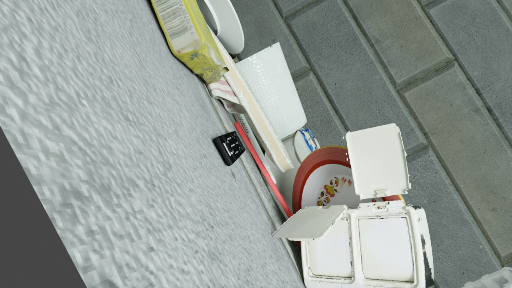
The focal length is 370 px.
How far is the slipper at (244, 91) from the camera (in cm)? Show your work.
Edges: (208, 30), (288, 169)
Real span across the line of sight ≈ 23.4 cm
Apparent span = √((288 − 208)² + (169 − 30)²) = 160 px
Distance = focal length × real span / apparent span = 370 × 23.4 / 160 = 54.1 cm
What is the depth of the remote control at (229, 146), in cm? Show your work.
Edges: (218, 136), (233, 163)
Real span across the line of sight ≈ 3.5 cm
Apparent span = √((233 − 218)² + (163 − 136)²) = 31 px
Distance = focal length × real span / apparent span = 370 × 3.5 / 31 = 41.8 cm
